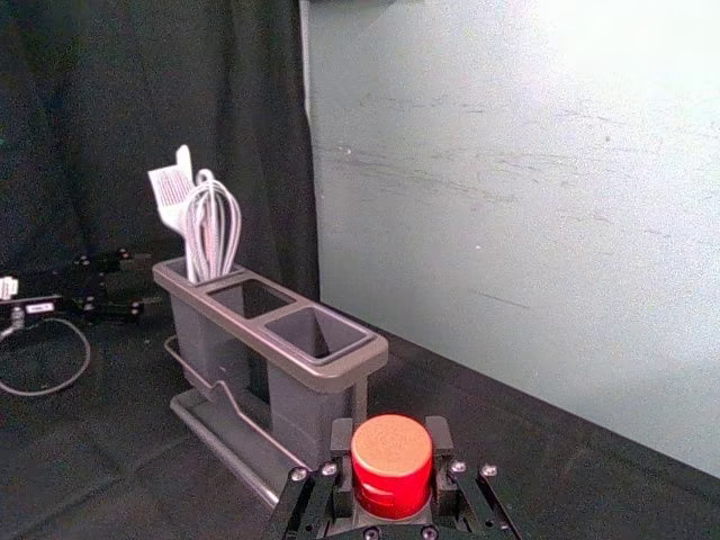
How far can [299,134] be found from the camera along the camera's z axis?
3.244ft

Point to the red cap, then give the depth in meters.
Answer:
(393, 464), 0.127 meters

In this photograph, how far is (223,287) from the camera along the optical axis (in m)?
0.358

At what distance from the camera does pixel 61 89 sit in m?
0.757

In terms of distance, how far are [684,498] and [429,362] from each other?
26.9 cm

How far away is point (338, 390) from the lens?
25.6 centimetres

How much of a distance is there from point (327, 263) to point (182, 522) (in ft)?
2.650

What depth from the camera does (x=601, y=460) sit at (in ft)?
1.329

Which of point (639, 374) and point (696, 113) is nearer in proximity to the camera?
point (696, 113)

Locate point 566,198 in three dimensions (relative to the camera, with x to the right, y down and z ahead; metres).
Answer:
(0.325, -0.114, 0.692)

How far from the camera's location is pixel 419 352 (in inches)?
22.22

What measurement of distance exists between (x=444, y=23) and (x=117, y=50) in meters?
0.578

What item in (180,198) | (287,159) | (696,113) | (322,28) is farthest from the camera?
(287,159)

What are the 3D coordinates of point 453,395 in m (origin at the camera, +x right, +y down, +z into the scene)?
(0.105, 0.138, 0.491)

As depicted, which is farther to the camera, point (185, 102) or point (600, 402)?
point (185, 102)

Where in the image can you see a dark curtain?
[170,91]

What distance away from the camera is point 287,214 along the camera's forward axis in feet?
3.457

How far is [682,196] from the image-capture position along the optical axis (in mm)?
590

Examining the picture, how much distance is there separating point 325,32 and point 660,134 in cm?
64.6
